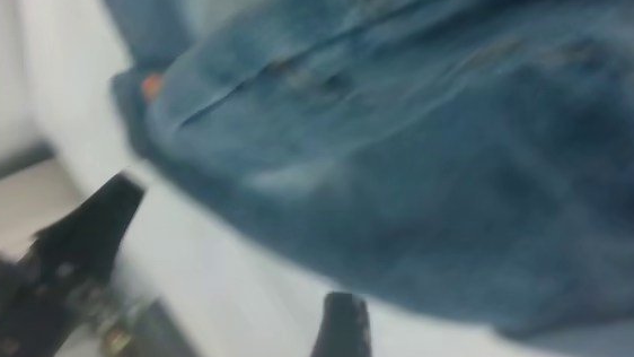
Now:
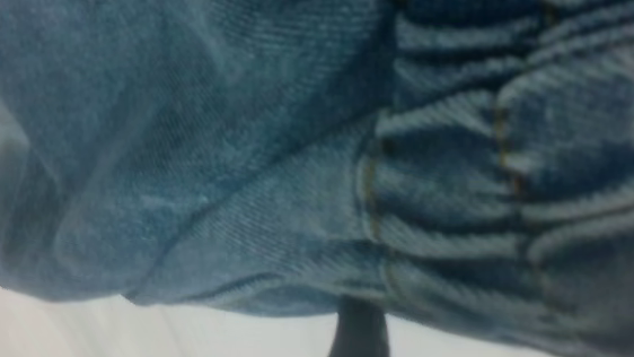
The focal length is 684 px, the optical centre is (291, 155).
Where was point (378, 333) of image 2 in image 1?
on the gripper
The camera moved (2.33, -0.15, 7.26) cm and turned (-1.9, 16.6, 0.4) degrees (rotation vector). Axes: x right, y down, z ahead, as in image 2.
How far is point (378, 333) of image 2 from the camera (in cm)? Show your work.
Same point in image 1: it moves with the camera, so can't triangulate
Estimated depth ≈ 10.7 cm
